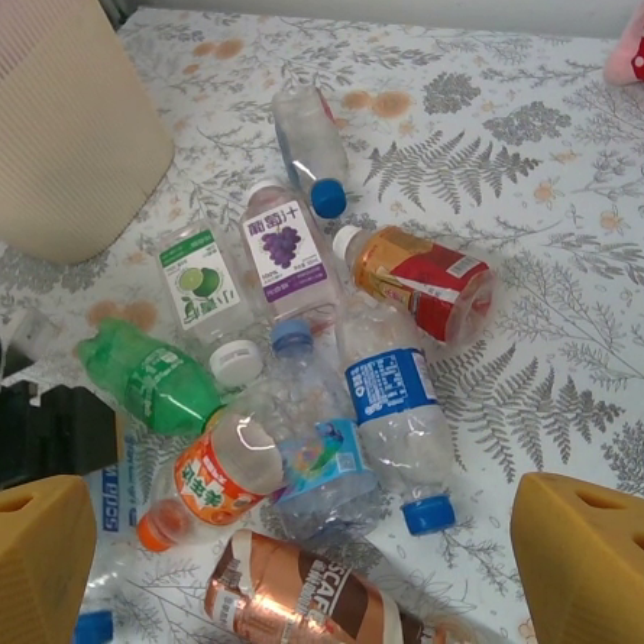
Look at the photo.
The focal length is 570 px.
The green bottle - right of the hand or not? no
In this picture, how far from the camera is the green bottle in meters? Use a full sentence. Relative to the camera, the green bottle sits at a depth of 0.422 meters.
